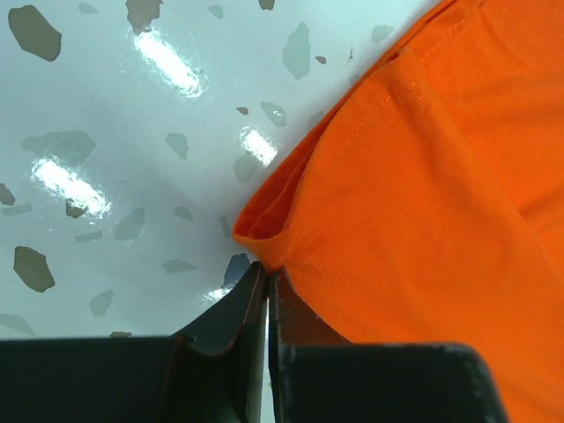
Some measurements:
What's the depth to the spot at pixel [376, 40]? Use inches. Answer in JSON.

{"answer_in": 6.2}

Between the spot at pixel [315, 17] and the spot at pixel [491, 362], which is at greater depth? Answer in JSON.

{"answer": "spot at pixel [491, 362]"}

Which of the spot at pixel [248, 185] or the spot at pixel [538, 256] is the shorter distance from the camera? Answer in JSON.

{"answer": "spot at pixel [248, 185]"}

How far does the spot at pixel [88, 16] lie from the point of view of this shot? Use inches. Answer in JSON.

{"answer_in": 5.0}

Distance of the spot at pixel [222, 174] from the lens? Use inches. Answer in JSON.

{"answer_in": 6.0}

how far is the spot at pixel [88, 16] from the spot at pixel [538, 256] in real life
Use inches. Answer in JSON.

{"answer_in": 9.8}

